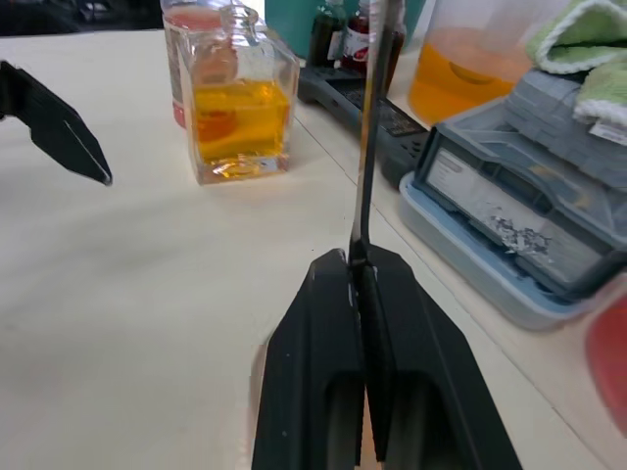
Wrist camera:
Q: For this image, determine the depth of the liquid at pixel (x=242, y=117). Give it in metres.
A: I'd say 0.325 m.
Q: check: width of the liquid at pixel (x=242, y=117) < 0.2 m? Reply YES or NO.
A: YES
